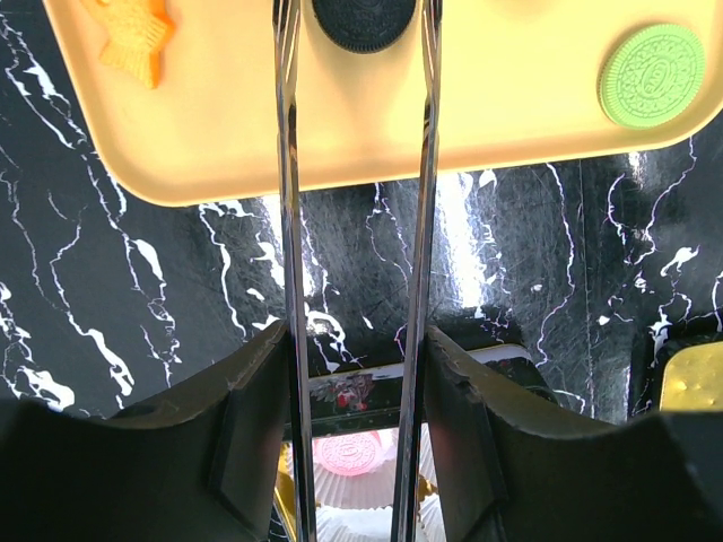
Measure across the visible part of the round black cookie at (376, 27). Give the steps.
Actual size ~ 3.8 cm
Edges: (321, 27), (407, 27)
Size in pixels = 407 - 321 = 86 px
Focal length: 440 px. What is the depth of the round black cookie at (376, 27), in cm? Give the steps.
Depth = focal length * actual size / size in pixels = 440 * 3.8 / 86 = 19.4 cm
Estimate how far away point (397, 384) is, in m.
0.26
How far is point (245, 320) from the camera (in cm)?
27.1
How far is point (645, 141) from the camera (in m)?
0.21
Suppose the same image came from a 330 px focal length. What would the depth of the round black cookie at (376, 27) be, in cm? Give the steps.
Depth = focal length * actual size / size in pixels = 330 * 3.8 / 86 = 14.6 cm
